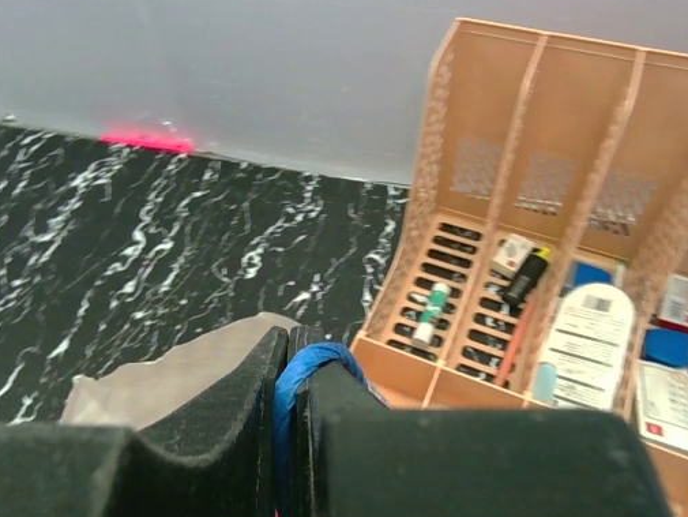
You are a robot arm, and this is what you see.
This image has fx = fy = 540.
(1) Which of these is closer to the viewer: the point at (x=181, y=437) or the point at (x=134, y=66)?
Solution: The point at (x=181, y=437).
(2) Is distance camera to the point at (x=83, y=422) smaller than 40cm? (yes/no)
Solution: No.
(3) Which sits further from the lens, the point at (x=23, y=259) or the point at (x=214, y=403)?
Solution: The point at (x=23, y=259).
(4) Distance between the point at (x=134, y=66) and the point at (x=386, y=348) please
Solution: 55.8cm.
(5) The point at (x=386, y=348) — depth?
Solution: 50.4cm.
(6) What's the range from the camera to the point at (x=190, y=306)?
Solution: 65.0cm.
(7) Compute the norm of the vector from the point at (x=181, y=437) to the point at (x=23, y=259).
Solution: 75.6cm.
